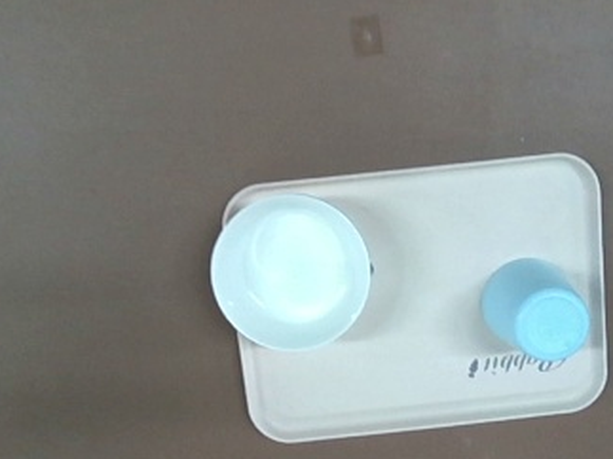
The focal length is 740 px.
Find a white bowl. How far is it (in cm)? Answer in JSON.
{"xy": [291, 257], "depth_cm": 58.8}
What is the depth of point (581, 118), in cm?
59.1
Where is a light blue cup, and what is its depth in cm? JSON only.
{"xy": [534, 312], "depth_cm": 53.3}
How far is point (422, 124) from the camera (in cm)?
58.8
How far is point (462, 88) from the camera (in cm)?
58.3
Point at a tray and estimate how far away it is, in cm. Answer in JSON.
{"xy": [420, 365], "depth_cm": 62.7}
